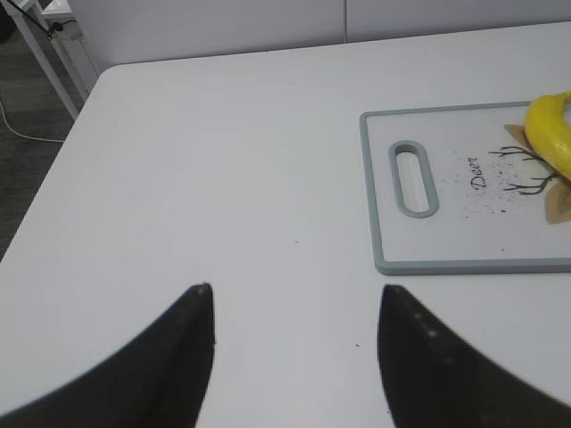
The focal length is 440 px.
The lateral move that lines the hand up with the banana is 10 inches right.
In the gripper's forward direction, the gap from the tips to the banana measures 13 inches.
